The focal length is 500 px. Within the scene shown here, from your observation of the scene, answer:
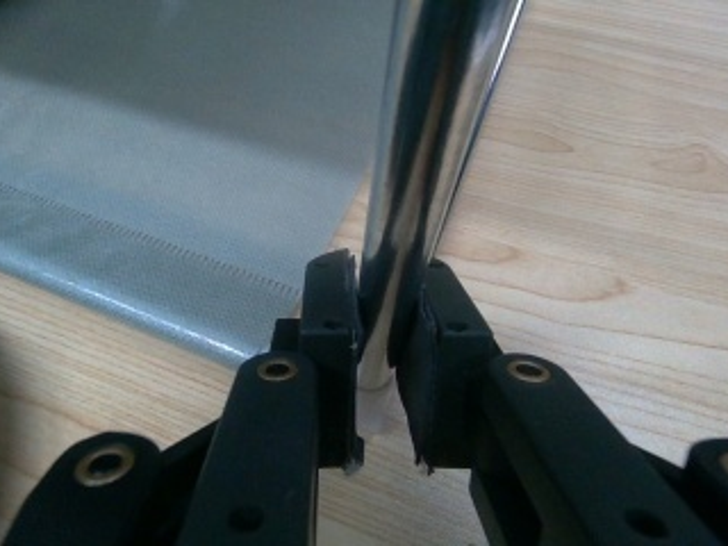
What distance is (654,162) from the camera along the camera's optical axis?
0.635ft

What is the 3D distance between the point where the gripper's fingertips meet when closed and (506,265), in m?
0.068

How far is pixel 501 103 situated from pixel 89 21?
0.626 feet

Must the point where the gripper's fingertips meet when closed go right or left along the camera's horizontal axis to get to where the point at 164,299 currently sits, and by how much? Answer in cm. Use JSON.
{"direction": "left", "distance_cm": 5.9}

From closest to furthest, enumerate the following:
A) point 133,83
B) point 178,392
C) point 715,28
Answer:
point 178,392
point 133,83
point 715,28

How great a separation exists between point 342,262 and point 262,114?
114mm

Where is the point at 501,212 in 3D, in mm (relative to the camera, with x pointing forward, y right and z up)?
(174, 47, 21)

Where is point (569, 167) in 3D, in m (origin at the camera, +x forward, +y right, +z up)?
(0.189, 0.076, 0.039)

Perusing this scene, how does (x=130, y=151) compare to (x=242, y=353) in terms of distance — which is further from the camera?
(x=130, y=151)

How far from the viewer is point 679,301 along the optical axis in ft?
0.524

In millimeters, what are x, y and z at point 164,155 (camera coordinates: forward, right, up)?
(176, -73, 43)

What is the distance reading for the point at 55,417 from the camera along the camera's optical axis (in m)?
0.123

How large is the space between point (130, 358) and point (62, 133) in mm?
102

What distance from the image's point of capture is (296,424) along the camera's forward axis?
0.203 feet

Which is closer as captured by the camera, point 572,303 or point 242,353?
point 242,353

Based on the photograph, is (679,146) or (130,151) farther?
(679,146)

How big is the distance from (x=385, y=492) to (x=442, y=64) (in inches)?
4.00

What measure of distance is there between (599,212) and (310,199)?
0.100m

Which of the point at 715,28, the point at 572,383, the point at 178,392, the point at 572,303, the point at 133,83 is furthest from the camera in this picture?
the point at 715,28

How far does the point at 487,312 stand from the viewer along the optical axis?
152 mm

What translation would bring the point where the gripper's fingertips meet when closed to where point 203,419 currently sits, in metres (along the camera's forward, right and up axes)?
(0.014, -0.042, -0.030)

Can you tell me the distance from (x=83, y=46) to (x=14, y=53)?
0.096 ft

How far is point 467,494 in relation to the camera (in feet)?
0.402

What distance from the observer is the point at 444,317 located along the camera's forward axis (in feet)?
0.270

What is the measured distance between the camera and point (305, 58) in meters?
0.212

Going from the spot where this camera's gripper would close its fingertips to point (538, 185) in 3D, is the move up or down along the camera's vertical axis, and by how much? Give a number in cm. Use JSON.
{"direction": "up", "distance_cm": 4.0}

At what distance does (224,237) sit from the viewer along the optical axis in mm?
157
